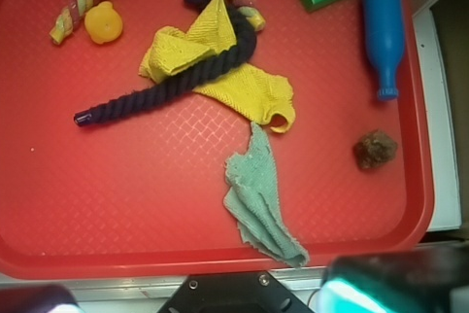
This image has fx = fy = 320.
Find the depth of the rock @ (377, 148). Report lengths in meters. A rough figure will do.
Estimated at 0.26 m.
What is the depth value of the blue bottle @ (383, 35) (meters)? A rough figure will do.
It's roughly 0.27 m from the lens.
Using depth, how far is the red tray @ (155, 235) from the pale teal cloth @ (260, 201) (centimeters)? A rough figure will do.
They're about 9 cm apart.
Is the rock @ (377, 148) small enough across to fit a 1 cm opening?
No.
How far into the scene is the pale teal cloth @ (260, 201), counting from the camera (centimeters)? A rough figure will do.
Approximately 25 cm.
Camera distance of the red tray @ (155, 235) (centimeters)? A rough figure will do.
It's roughly 28 cm from the lens.
